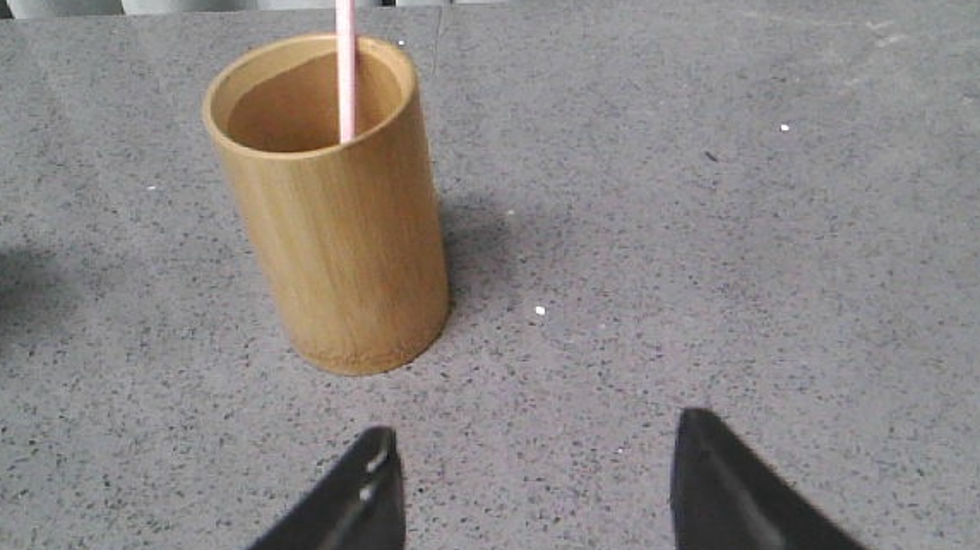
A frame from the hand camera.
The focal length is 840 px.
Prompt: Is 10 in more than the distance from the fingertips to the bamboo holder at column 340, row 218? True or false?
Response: True.

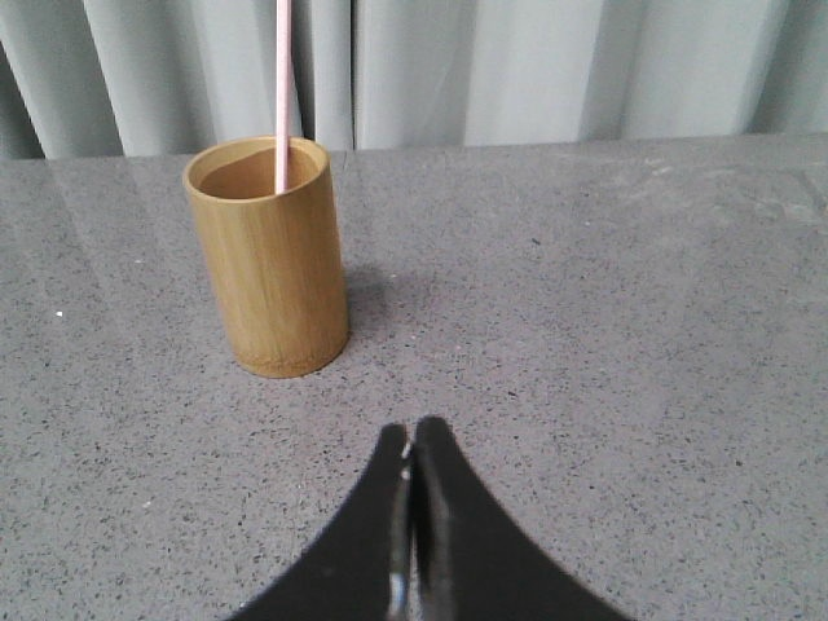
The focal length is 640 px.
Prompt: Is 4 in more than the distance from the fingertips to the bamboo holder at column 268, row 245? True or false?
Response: False.

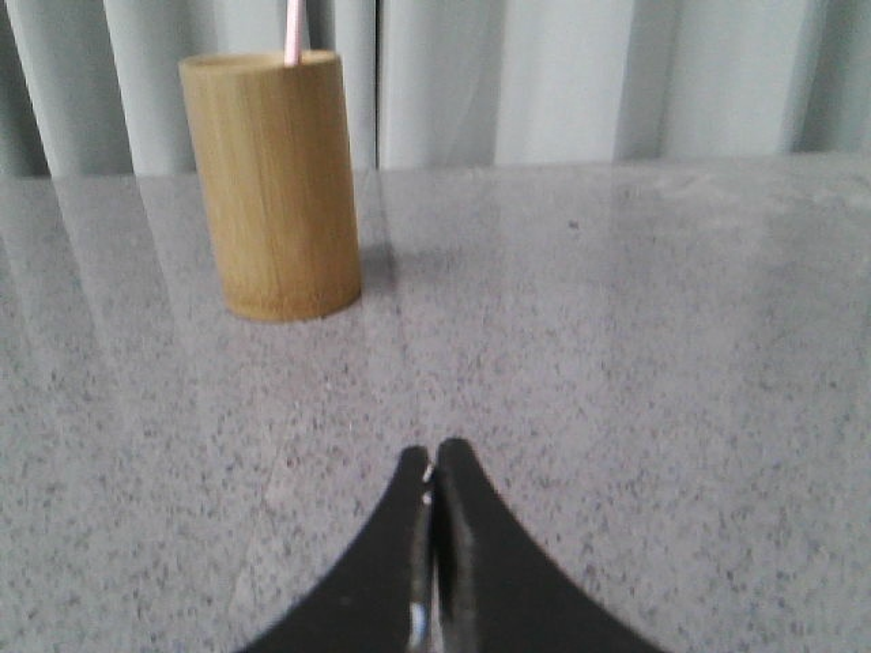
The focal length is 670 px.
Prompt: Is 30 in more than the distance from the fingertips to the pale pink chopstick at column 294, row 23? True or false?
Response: True.

